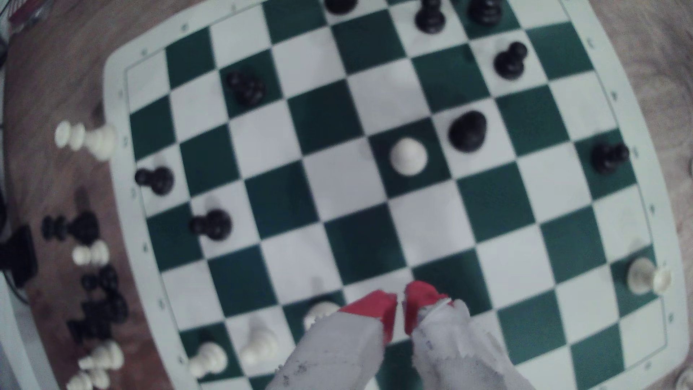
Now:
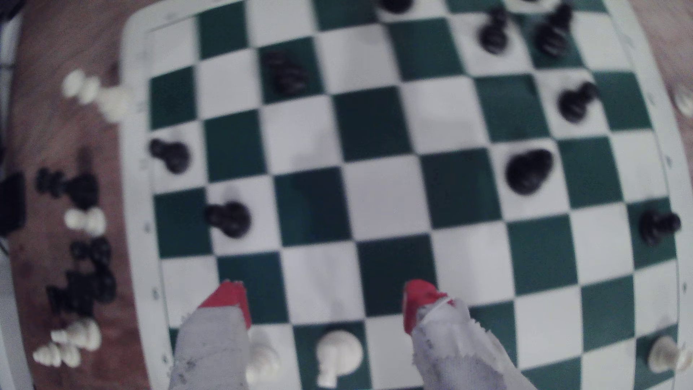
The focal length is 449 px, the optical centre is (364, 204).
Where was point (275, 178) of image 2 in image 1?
[246, 181]
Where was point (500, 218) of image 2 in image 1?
[450, 177]
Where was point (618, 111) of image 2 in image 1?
[555, 60]
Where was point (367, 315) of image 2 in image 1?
[344, 284]
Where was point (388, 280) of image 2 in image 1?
[359, 251]
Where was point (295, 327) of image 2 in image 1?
[283, 307]
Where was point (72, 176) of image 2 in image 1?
[72, 217]
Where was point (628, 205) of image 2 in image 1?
[576, 142]
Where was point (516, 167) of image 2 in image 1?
[458, 130]
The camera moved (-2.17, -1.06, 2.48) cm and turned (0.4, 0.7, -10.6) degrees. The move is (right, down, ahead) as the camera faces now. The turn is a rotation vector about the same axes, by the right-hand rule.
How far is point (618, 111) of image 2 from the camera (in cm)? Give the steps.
In image 1: (555, 60)
Lens distortion: too large to triangulate
Depth by eye ≈ 21.0 cm
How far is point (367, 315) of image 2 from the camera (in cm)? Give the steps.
In image 1: (344, 284)
Lens distortion: small
Corrected for the turn = (344, 284) rotated by (-0.4, -0.7, 10.6) degrees = (324, 282)
Shift in x = 324 − 367 = -43 px
Pixels from centre = 324 − 364 = -40 px
Depth = (focal length × move right − pixels from centre × move ahead) / shift = (449 × (-2.17) − (-40) × 2.48) / (-43) = (-974.33 − (-99.2)) / (-43) = -875.13 / (-43) = 20.4 cm
